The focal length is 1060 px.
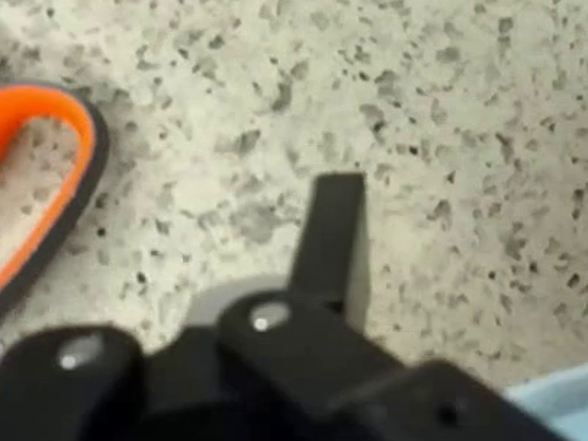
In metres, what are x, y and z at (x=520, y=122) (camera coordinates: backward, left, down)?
(-0.250, -0.054, -0.023)

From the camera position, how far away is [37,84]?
0.796ft

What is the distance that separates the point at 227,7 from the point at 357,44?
0.106 feet

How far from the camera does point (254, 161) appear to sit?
0.830ft

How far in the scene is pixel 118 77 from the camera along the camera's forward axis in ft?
0.844

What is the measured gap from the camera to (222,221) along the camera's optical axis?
252 mm

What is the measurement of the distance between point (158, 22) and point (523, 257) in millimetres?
103

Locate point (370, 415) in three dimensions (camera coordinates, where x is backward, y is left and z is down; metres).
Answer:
(-0.095, -0.007, 0.017)

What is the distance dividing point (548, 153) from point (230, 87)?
7.7 cm

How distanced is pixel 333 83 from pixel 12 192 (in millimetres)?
76

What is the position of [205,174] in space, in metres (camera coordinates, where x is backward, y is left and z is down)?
(-0.253, 0.020, -0.011)

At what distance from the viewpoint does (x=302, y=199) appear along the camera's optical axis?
0.251 metres

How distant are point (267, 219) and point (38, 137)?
0.056 metres

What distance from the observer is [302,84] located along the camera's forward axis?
0.254 m

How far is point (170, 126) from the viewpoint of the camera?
0.837 ft

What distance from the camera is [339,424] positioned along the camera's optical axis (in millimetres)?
96

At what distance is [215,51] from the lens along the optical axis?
0.257 metres

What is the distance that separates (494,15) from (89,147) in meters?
0.099
